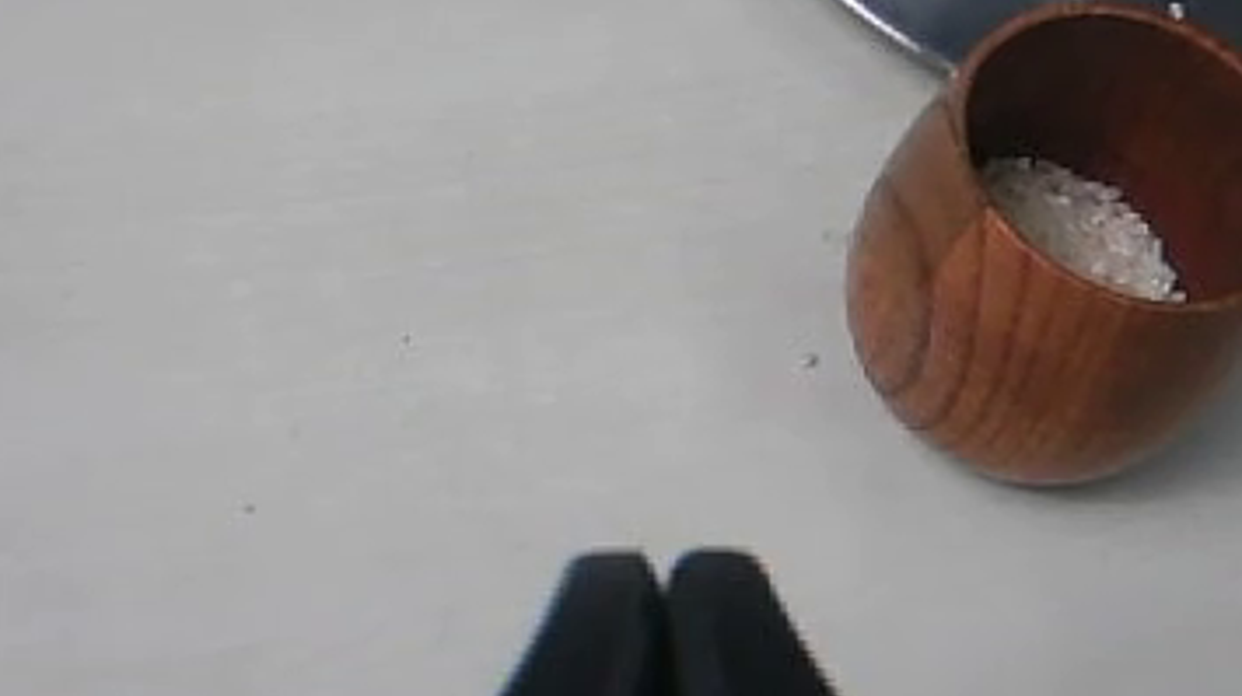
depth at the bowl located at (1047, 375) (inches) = 12
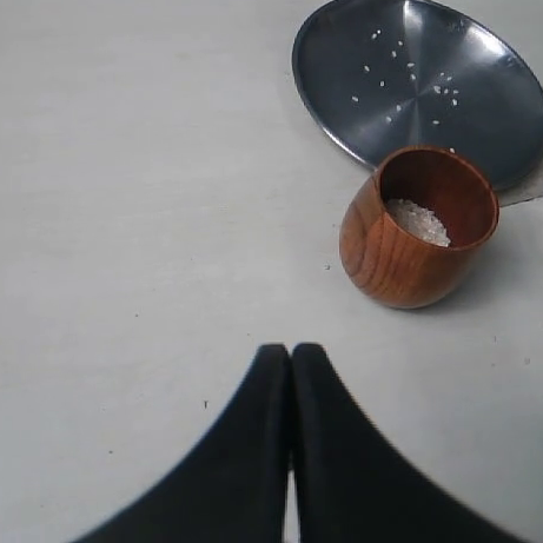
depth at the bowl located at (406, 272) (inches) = 12
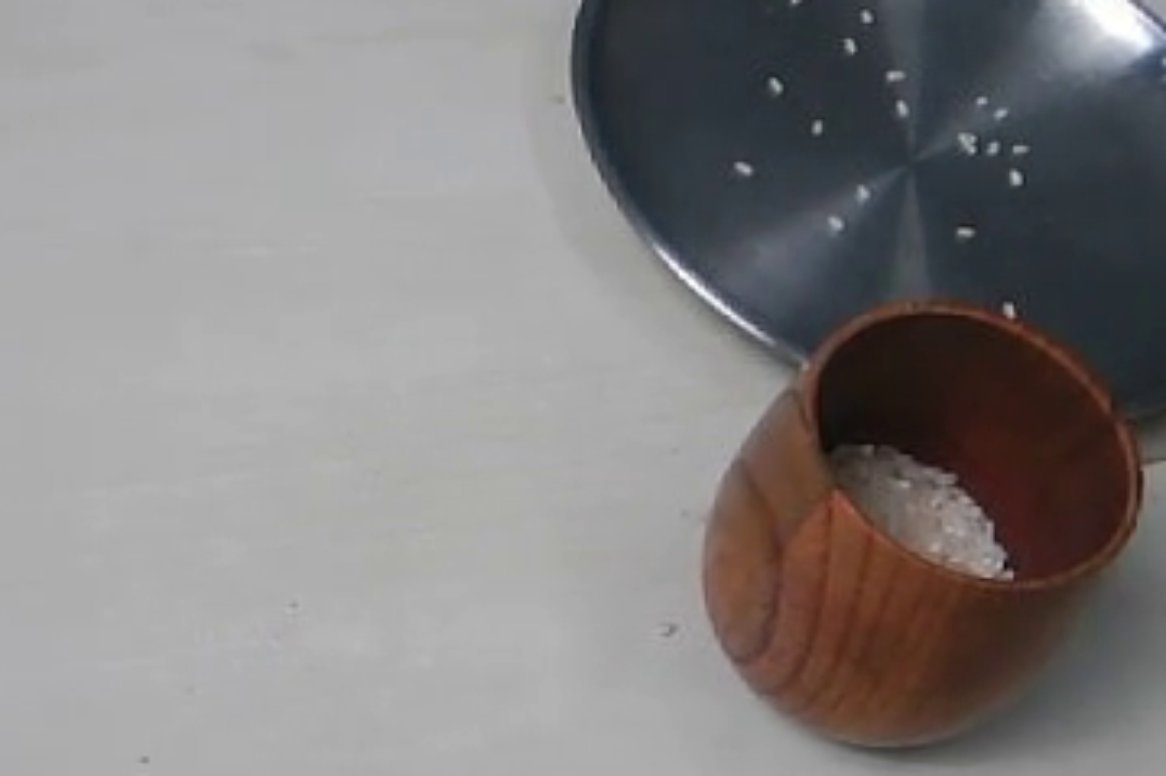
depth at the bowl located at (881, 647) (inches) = 12
